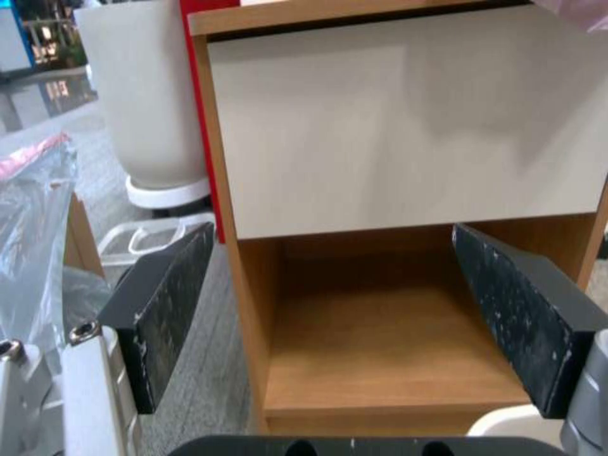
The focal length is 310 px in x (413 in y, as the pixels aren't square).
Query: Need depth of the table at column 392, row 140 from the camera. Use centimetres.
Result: roughly 28.4 cm
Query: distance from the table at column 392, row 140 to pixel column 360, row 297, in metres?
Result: roughly 0.336 m
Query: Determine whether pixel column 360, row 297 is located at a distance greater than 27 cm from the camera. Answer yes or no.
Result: yes
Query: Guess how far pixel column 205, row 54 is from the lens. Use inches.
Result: roughly 10.2 in
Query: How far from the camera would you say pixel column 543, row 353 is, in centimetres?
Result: roughly 7.9 cm
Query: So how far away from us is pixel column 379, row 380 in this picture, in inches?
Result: roughly 17.7 in
